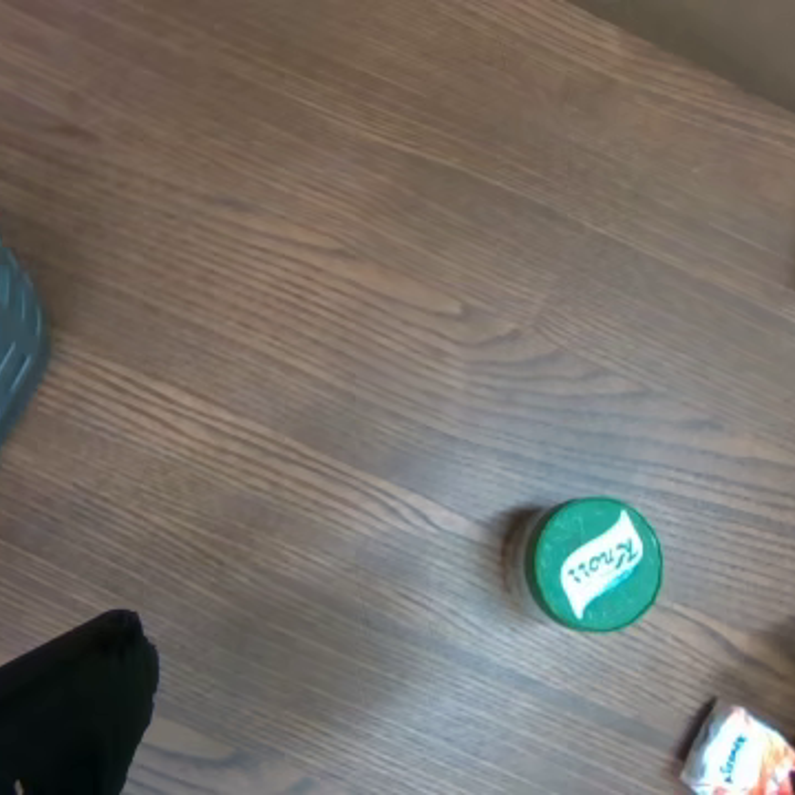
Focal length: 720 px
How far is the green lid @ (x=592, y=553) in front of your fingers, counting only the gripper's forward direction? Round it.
21 cm
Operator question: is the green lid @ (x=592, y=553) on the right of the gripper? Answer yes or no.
yes
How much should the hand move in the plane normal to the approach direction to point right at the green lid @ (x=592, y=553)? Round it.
5 cm right / 15 cm down
